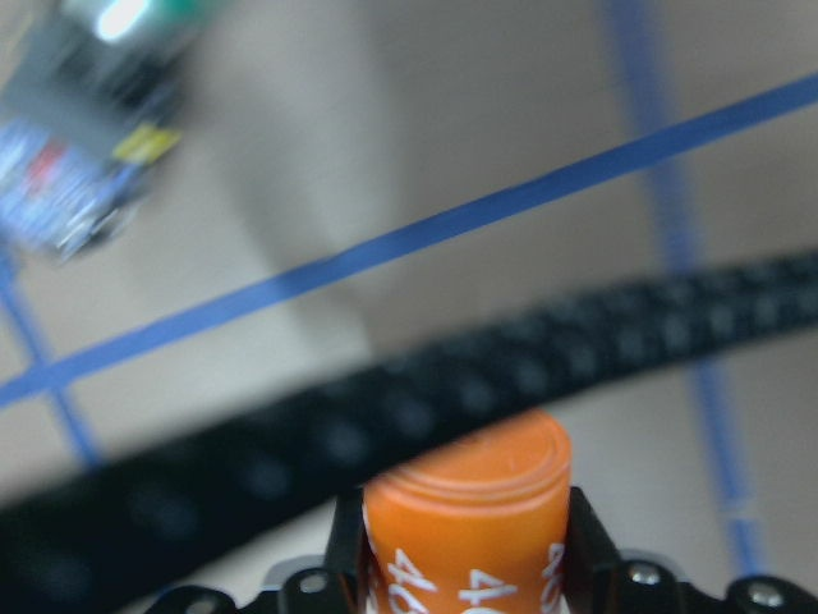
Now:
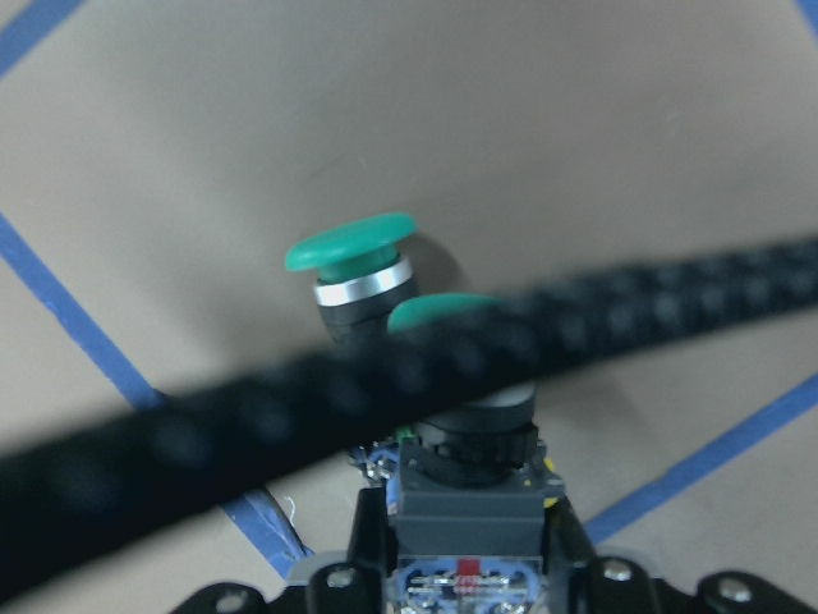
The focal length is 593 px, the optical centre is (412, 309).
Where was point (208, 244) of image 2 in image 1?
out of view
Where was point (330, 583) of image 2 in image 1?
on the gripper
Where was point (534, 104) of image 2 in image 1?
out of view
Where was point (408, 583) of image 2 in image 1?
out of view
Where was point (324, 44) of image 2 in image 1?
out of view
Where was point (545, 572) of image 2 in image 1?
on the gripper
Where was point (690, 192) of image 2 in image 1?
out of view
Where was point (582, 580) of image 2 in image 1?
on the gripper
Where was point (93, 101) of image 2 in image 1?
out of view
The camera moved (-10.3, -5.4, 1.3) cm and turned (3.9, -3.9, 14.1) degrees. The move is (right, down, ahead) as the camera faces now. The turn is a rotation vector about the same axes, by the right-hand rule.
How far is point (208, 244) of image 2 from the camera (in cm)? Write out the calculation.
Match in image 1: out of view, so can't triangulate
Estimated depth ≈ 19.7 cm
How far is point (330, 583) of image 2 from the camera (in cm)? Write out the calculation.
Match in image 1: it moves with the camera, so can't triangulate
Estimated depth ≈ 11.0 cm
